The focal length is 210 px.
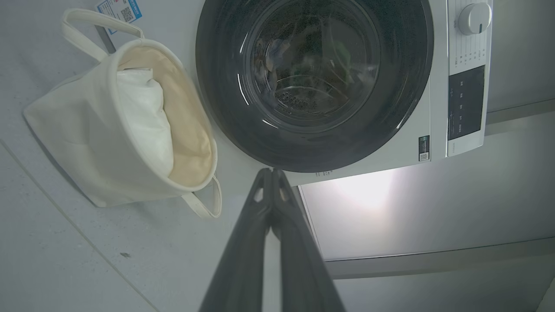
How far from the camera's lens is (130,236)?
52.6cm

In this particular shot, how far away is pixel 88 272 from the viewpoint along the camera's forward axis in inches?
16.61

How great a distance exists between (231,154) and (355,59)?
401 mm

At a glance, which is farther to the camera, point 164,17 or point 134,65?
point 164,17

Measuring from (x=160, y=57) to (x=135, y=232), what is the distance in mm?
451

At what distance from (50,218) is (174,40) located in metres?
0.44

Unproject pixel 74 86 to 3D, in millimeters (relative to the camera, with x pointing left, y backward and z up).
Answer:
(291, -298, 93)

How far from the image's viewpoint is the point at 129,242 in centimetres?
52.1

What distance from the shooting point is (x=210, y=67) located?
0.48 metres

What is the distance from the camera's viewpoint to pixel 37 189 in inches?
14.50

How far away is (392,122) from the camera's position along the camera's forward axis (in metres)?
0.45

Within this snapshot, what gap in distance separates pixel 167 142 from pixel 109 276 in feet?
1.15

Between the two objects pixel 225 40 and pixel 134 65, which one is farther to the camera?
pixel 225 40

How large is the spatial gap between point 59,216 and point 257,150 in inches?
16.55

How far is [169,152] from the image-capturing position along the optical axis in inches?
15.44

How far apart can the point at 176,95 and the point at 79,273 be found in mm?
405

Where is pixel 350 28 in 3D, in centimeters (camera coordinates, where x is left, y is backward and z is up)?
(-15.8, -44.3, 25.5)

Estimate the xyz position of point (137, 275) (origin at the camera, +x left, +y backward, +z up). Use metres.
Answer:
(0.346, -0.523, -0.315)

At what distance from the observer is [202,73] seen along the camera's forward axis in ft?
1.57

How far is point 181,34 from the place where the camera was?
481 mm

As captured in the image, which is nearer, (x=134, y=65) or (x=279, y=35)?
(x=134, y=65)
